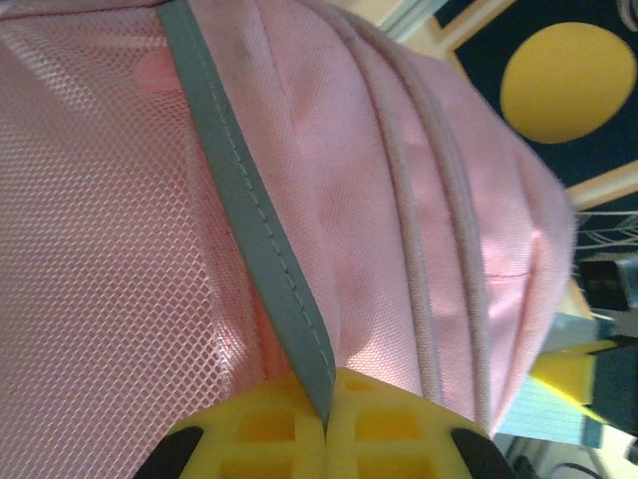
- camera range to the spot at pixel (595, 65): 58.3 centimeters
- the spot at pixel (57, 351) camera range: 9.8 centimeters
- the spot at pixel (25, 214) z distance from camera: 10.2 centimeters
- nearer of the spot at pixel (515, 71) and the spot at pixel (145, 337): the spot at pixel (145, 337)
- greater camera distance (the spot at pixel (129, 167), the spot at pixel (488, 25)): the spot at pixel (488, 25)
